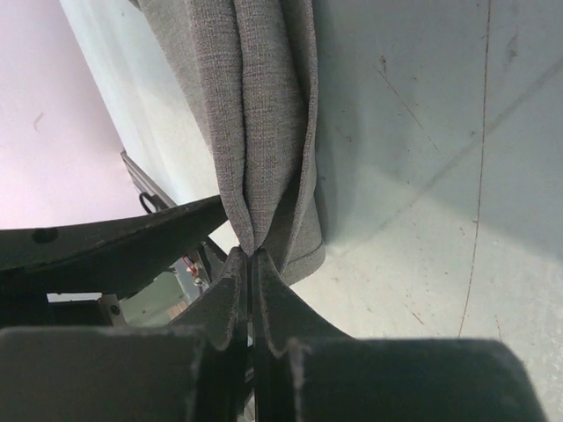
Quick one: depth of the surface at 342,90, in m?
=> 0.143
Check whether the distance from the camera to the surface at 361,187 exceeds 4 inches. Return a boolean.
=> True
